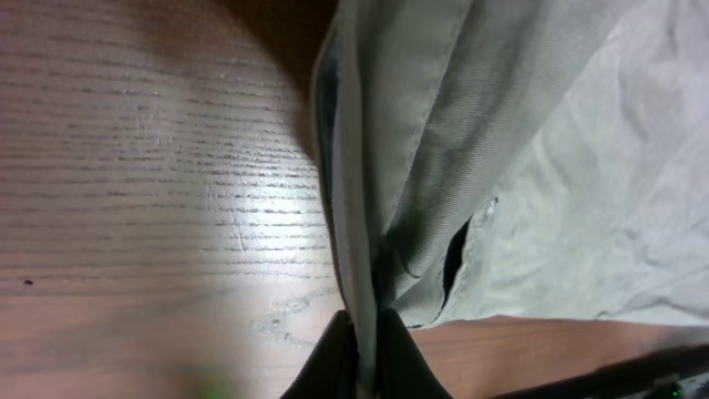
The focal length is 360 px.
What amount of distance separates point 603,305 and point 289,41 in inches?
12.98

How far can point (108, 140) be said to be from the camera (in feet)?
0.387

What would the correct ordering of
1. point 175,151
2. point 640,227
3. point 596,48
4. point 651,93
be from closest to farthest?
point 175,151
point 596,48
point 651,93
point 640,227

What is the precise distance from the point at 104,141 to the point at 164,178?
22mm

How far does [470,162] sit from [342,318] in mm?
102

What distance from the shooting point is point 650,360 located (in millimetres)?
435

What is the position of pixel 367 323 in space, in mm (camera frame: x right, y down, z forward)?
(2, 28, 81)

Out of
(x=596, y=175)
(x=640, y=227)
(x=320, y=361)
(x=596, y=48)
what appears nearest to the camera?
(x=320, y=361)

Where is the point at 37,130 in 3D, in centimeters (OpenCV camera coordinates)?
(-9.9, -2.2, 11.0)

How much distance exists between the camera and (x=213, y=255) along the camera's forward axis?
0.157m

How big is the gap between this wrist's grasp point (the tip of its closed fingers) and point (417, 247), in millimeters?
81

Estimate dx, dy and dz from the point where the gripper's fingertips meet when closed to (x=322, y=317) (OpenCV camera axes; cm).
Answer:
(-1.8, 3.3, 10.9)

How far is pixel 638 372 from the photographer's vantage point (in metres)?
0.420

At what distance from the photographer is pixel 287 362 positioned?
0.722 ft

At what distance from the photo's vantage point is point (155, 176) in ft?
0.426

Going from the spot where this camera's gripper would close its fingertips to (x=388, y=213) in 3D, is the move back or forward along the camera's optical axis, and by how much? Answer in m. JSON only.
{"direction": "forward", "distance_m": 0.063}

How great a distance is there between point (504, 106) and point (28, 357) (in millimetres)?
238

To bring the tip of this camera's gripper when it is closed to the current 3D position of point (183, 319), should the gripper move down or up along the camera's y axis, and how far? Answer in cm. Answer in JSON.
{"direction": "down", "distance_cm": 2.4}

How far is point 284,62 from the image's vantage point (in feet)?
0.395

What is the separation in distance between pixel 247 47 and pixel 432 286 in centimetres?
15.4

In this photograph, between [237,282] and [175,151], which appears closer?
[175,151]

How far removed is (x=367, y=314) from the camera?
0.086 metres

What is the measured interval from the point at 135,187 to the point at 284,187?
0.054 m

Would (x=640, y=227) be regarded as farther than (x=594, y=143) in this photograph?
Yes

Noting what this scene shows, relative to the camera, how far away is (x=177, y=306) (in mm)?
168

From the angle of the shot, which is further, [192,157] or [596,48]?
[596,48]

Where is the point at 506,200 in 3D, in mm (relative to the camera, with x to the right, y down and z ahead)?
(81, 0, 194)
